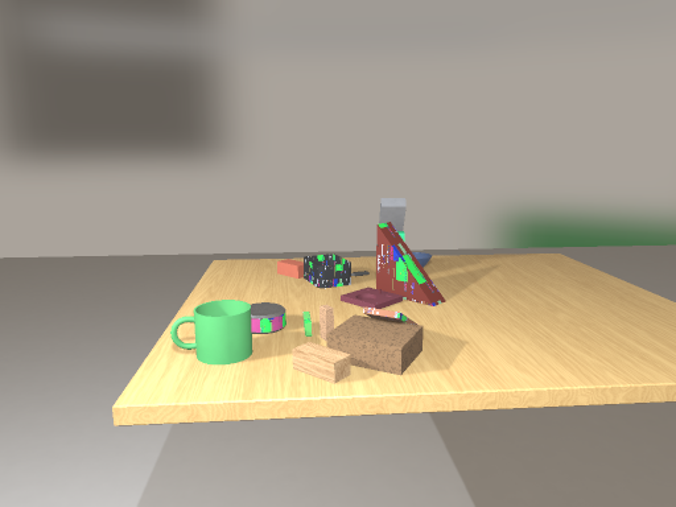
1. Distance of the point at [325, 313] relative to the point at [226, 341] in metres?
0.18
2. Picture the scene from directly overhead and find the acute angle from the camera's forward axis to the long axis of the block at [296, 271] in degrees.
48
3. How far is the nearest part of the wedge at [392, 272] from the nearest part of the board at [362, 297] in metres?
0.01
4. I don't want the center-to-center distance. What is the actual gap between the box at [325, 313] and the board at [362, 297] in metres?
0.17
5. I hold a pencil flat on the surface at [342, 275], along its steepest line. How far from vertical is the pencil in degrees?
0
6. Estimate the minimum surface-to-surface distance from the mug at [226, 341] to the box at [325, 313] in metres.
0.12
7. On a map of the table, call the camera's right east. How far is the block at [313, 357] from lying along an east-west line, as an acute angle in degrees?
39
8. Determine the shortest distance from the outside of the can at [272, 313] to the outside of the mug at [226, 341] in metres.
0.05
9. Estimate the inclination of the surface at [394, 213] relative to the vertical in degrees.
40
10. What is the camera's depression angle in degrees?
12
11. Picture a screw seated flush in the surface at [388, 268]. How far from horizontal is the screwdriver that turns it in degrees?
0
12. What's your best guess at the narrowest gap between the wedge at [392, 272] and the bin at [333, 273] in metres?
0.09
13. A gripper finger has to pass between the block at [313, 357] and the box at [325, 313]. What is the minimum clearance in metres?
0.08
